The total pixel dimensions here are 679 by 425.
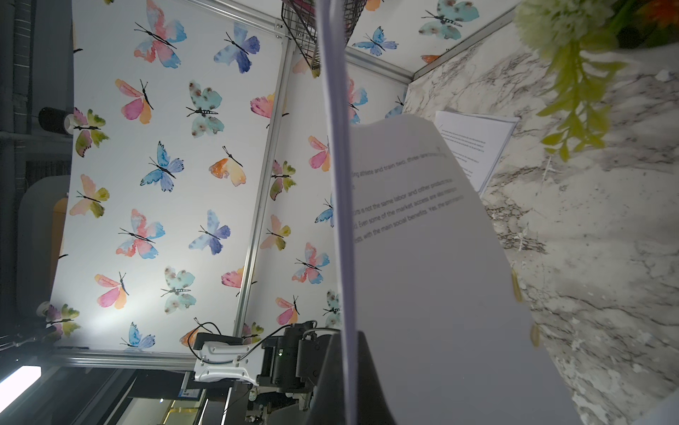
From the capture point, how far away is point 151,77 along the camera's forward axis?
681 mm

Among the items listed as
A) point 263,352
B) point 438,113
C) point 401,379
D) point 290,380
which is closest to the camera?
point 401,379

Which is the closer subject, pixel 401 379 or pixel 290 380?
pixel 401 379

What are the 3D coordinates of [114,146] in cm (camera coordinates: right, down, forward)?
(-67.5, -17.9, 70.3)

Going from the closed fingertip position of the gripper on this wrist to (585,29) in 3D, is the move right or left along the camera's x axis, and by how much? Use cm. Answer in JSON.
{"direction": "right", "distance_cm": 17.5}

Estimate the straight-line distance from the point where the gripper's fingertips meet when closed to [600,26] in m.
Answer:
0.26

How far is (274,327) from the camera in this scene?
87.6cm

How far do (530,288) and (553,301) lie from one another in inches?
1.10

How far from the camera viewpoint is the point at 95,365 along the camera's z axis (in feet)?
2.39

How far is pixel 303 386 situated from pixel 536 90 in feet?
1.71

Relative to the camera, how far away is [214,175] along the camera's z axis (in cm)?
77.0

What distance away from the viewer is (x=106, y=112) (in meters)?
0.68

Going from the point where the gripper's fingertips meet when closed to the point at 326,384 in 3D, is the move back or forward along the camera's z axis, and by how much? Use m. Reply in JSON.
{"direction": "back", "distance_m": 0.027}

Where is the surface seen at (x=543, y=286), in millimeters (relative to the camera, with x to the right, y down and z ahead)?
(245, 85, 287)

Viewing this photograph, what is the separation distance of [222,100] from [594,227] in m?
0.86

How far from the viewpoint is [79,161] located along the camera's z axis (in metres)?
0.69

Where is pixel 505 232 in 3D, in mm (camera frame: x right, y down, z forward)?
(241, 30, 347)

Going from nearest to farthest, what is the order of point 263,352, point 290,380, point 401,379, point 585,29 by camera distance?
point 401,379 < point 585,29 < point 290,380 < point 263,352

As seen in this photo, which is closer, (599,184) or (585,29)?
(585,29)

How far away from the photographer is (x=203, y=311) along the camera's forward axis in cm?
81.6

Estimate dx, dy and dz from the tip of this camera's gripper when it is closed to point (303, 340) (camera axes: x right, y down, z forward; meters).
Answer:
(-0.057, 0.130, 0.260)

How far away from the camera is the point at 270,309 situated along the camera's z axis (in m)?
0.87

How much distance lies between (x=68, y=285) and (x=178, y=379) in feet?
1.47

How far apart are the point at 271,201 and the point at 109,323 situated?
2.029 ft

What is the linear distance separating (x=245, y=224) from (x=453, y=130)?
676 mm

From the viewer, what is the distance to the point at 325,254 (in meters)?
0.89
